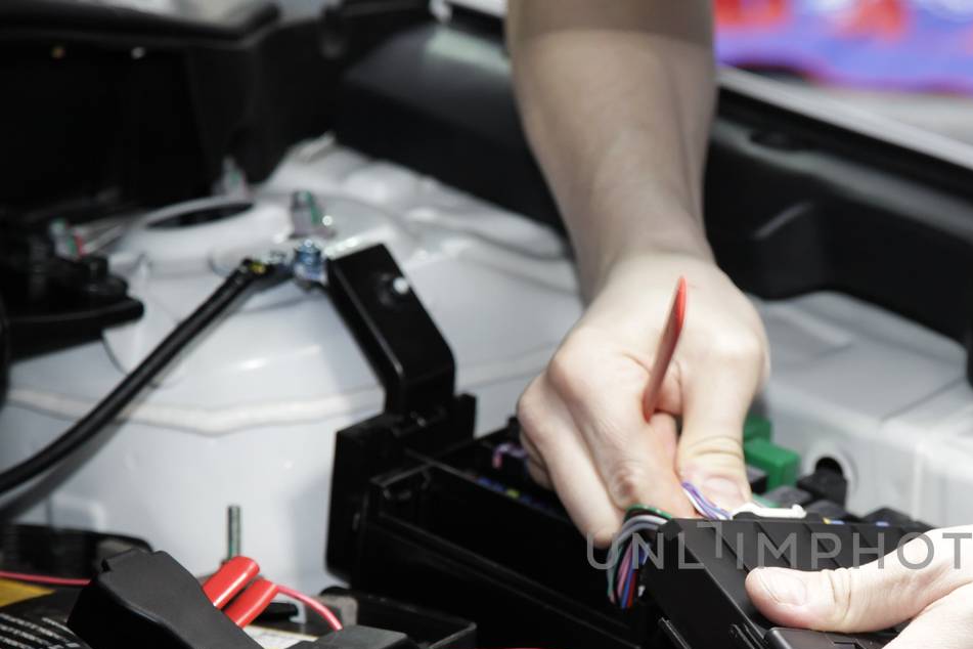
the black relay module depth value = 90.3 cm.
